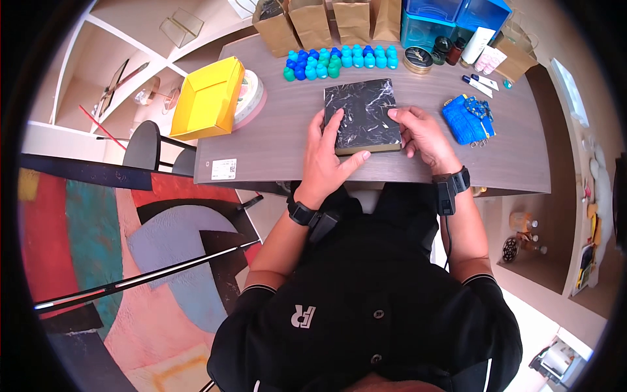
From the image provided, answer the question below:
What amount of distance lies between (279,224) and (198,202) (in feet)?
2.024

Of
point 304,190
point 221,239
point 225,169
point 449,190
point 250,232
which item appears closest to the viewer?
point 449,190

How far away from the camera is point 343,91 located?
33.5cm

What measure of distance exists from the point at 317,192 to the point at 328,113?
0.148 meters

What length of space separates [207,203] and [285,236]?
0.667 m

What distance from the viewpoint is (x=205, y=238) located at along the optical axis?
71.5 cm

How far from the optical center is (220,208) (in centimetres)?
91.8

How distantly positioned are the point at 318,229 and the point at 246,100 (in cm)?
32.2

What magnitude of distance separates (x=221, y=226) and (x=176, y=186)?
0.916 ft

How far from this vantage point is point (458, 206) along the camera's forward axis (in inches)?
11.25

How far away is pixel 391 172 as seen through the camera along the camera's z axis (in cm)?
37.9

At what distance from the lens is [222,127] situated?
0.352 meters

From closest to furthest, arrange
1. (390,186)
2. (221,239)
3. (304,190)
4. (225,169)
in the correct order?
(304,190) < (225,169) < (390,186) < (221,239)

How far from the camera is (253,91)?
38.1cm

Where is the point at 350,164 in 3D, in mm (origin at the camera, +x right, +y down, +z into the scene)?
(46, -67, 339)

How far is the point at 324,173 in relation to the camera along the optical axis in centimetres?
33.9

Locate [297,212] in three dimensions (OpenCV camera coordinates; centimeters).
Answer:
(-4.7, 1.6, 35.9)

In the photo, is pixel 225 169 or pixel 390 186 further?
pixel 390 186

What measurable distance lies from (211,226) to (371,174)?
72.5 centimetres

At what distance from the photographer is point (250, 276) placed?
1.173 ft

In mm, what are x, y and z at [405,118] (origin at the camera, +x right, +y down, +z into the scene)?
(130, -135, 280)

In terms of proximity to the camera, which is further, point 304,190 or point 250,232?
point 250,232

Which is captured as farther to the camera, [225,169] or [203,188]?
[203,188]
